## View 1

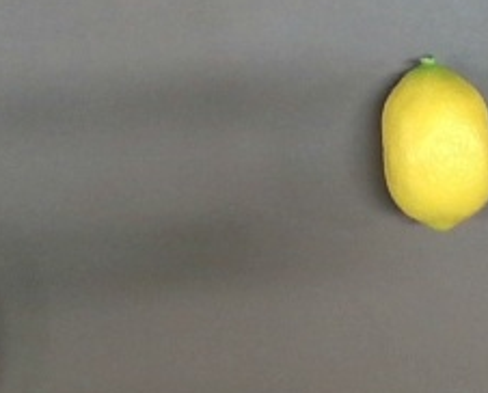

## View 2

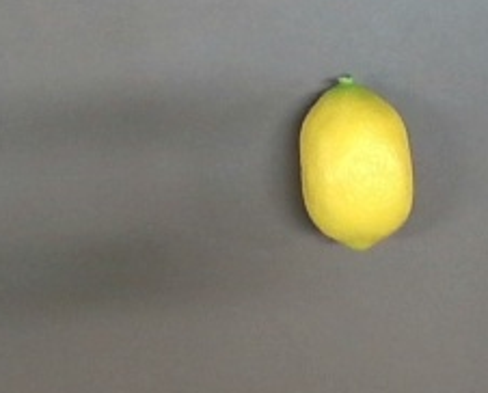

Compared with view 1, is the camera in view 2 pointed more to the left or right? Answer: right
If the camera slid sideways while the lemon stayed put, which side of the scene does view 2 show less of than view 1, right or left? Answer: left
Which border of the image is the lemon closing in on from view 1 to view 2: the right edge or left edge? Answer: left edge
